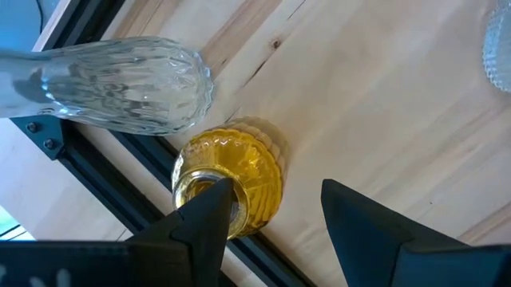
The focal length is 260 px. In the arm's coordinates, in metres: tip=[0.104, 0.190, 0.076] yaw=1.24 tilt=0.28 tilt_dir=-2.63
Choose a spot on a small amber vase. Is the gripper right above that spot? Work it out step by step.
Small amber vase: pixel (238, 151)
Going straight down, the gripper lands at: (295, 150)
Gap right in the image ≈ -0.020 m
Gap up in the image ≈ 0.015 m
Image right, in the arm's axes = (cos(yaw), sin(yaw)) = (cos(1.24), sin(1.24)) = (0.325, 0.946)
Image up, in the arm's axes = (-sin(yaw), cos(yaw)) = (-0.946, 0.325)
Move = gap right × image right + gap up × image up = -0.020 × (0.325, 0.946) + 0.015 × (-0.946, 0.325) = (-0.021, -0.014) m
New position = tip + move = (0.104, 0.190) + (-0.021, -0.014) = (0.083, 0.176) m
Length of the move = √((-0.021)² + (-0.014)²) = 0.025 m
Lined up (within 0.02 m)? 0.025 ≥ 0.02, so no
